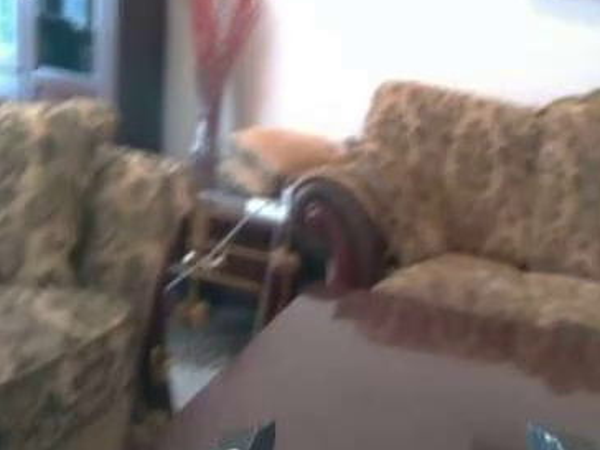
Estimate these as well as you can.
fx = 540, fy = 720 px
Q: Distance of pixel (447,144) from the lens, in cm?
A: 226
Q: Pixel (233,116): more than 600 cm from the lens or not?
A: no
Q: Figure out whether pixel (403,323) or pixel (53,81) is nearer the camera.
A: pixel (403,323)
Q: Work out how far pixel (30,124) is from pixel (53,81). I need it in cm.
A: 140
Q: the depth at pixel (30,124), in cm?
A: 145
